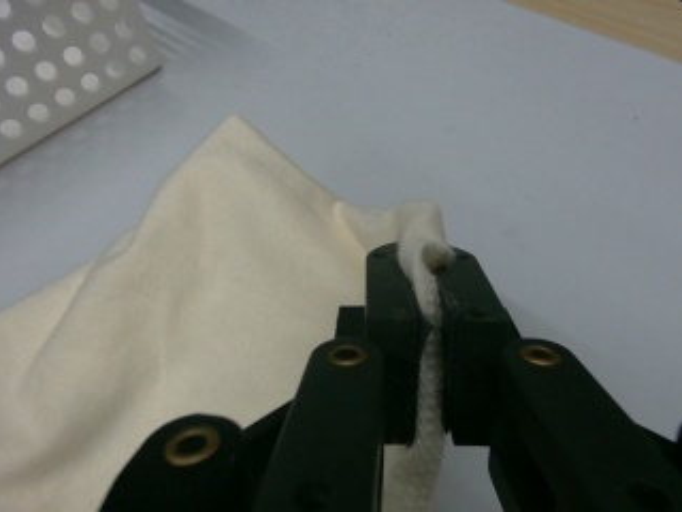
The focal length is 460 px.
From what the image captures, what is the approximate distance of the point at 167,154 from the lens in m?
0.231

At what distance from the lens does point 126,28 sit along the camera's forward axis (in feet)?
0.792

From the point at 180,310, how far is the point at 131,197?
0.078 metres

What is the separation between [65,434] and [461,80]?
0.221 m

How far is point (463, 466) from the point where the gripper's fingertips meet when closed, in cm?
6.1

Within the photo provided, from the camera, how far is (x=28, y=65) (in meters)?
0.218

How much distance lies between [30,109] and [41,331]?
120 mm

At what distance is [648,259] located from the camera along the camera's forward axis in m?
0.161

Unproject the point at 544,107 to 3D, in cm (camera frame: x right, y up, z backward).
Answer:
(9.8, 7.1, -21.5)

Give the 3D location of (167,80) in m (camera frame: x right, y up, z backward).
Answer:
(-0.096, 0.098, -0.264)

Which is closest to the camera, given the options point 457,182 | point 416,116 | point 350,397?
point 350,397

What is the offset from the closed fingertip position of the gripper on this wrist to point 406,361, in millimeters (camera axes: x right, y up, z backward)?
(-7, -12, 33)

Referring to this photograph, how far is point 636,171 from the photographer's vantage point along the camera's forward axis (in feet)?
0.606

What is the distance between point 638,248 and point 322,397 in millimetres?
154

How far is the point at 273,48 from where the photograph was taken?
271mm

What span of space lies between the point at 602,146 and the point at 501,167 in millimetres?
46

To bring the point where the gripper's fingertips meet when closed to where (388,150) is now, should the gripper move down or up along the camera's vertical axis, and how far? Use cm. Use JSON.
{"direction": "up", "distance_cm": 5.5}

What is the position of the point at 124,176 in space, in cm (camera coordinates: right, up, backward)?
(-10.1, 3.8, -22.6)

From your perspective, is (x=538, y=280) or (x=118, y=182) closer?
(x=538, y=280)

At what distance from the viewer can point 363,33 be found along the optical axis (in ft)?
0.883

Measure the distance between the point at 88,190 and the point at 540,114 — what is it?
214mm

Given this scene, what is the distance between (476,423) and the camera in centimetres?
7.6

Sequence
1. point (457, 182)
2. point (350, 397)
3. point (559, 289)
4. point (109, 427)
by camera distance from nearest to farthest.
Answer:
point (350, 397) → point (109, 427) → point (559, 289) → point (457, 182)

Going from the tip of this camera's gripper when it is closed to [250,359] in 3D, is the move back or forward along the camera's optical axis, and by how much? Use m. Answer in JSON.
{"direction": "forward", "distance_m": 0.034}

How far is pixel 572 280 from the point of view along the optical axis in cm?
16.2

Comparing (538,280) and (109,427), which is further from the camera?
(538,280)

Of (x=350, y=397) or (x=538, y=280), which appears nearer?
(x=350, y=397)
